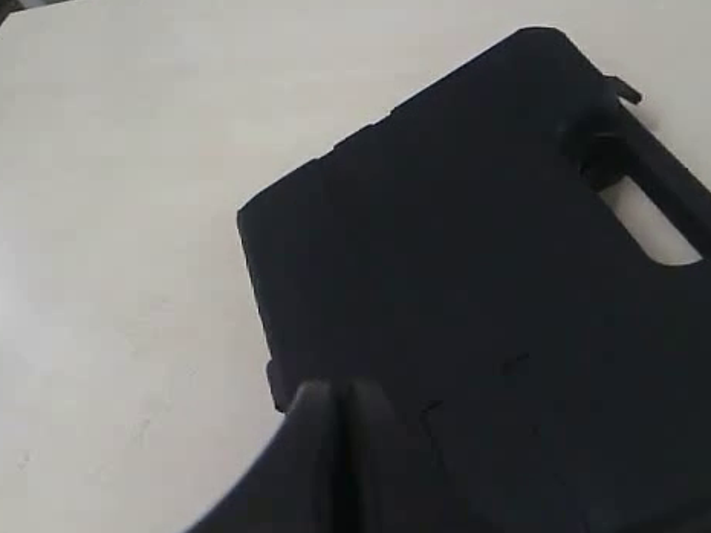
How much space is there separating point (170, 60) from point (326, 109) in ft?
0.757

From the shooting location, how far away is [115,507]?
43.2 centimetres

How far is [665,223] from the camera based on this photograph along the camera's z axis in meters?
0.375

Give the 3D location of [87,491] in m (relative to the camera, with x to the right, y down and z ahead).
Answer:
(-0.160, 0.134, 0.448)

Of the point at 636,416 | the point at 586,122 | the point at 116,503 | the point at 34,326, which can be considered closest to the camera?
the point at 636,416

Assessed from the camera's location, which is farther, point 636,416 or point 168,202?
point 168,202

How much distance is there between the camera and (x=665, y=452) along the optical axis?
0.893ft

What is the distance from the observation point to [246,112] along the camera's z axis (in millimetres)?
611

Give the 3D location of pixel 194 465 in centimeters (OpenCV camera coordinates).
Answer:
(-9.1, 11.2, 42.6)

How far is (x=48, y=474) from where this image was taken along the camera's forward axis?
0.468 metres

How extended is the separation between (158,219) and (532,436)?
0.373m

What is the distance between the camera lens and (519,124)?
0.389 meters

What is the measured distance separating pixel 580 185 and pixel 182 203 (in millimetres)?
325

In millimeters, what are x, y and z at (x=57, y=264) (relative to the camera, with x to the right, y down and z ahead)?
(-240, -1, 598)

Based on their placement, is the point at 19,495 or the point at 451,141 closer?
the point at 451,141

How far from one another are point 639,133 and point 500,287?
4.34 inches

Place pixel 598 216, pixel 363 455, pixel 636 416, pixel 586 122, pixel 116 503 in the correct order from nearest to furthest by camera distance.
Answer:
1. pixel 363 455
2. pixel 636 416
3. pixel 598 216
4. pixel 586 122
5. pixel 116 503

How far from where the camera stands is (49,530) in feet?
1.451

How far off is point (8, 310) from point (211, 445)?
259mm

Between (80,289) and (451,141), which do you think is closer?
(451,141)

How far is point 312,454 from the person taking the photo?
9.1 cm

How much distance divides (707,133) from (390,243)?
18.4cm

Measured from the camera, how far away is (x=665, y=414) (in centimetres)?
27.9
